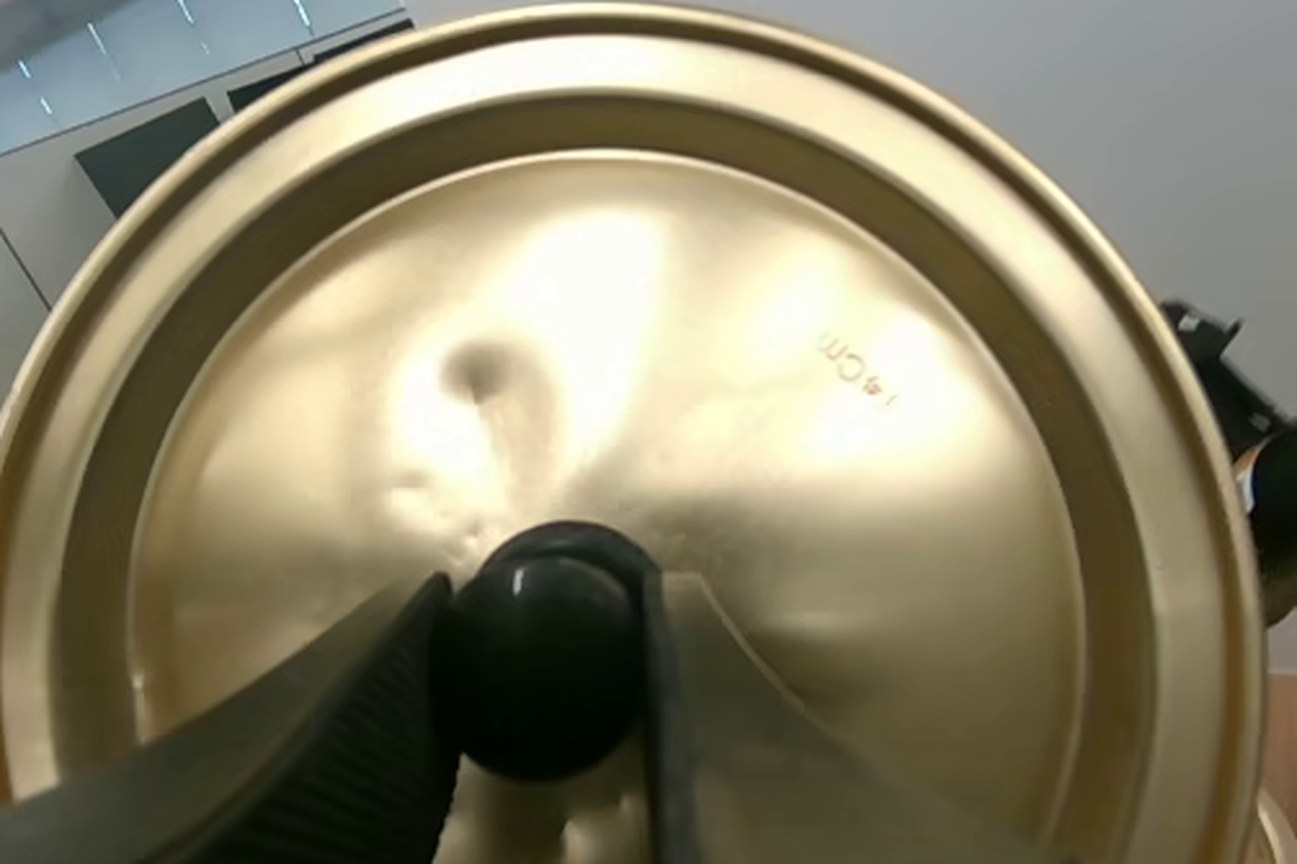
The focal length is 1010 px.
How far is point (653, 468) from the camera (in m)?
0.140
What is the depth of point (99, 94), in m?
4.413
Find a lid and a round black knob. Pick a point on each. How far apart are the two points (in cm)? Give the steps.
Lid: pixel (682, 279), depth ≈ 14.5 cm
Round black knob: pixel (540, 648), depth ≈ 11.5 cm
Offset across the image ≈ 4.8 cm
Depth offset = 14.5 - 11.5 = 3.0 cm
Total distance = √(offset across the image² + depth offset²) = √(4.8² + 3.0²) = 5.7 cm
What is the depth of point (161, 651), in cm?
14.4
